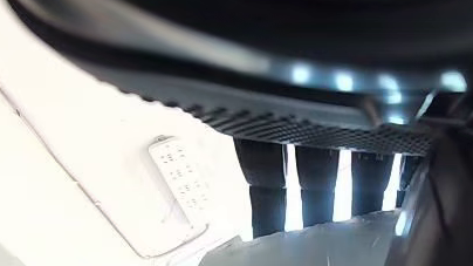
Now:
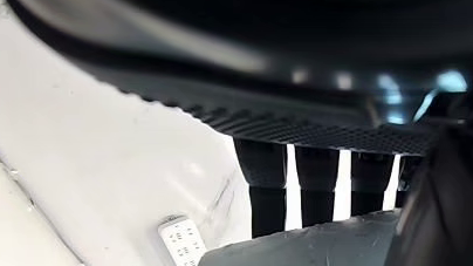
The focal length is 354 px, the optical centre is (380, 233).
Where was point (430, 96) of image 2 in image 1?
on the gripper
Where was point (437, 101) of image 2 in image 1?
on the gripper
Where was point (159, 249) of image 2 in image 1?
[152, 170]
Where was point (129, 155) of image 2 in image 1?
hidden
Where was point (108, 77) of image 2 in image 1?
on the gripper
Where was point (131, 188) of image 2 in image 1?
[117, 104]
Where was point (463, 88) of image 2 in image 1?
on the gripper
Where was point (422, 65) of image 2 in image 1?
on the gripper
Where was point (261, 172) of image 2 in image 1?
on the gripper
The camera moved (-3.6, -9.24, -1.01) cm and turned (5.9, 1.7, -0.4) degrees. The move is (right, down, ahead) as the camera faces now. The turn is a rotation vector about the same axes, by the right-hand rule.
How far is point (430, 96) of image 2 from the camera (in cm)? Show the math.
Same point in image 1: it moves with the camera, so can't triangulate
Depth ≈ 5.2 cm
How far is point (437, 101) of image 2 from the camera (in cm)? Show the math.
Same point in image 1: it moves with the camera, so can't triangulate
Depth ≈ 5.3 cm
